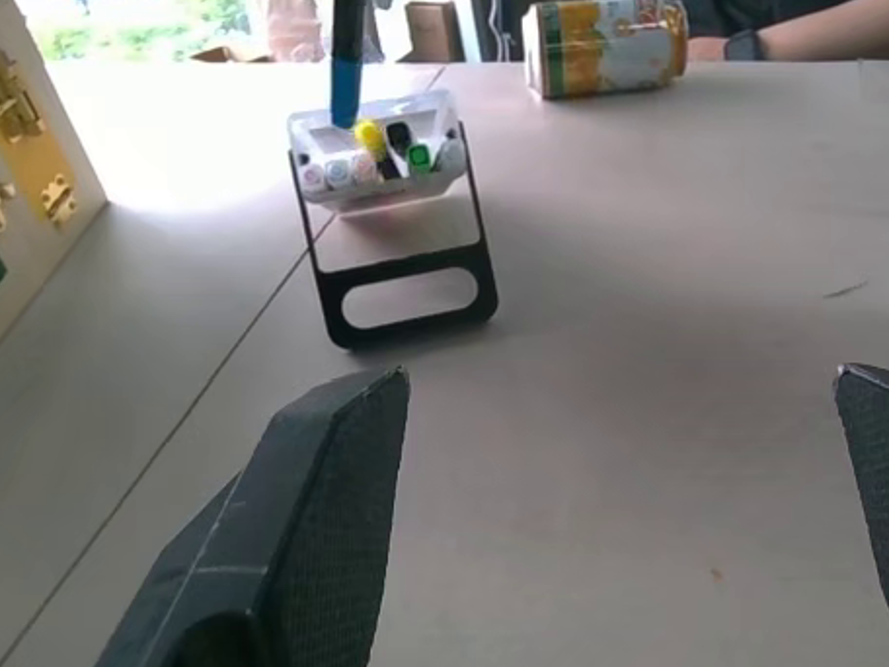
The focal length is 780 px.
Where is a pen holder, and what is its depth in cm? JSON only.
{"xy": [383, 231], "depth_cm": 42.3}
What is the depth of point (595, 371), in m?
0.324
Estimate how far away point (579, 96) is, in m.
0.542
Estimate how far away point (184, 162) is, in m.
0.504
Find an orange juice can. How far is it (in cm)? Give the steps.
Location: (601, 45)
Endpoints: (524, 53), (687, 39)
Apparent size = √((687 − 524)² + (53 − 39)²) = 164 px
Actual size ≈ 10.8 cm
Depth = focal length × actual size / apparent size = 780 × 10.8 / 164 = 51.4 cm
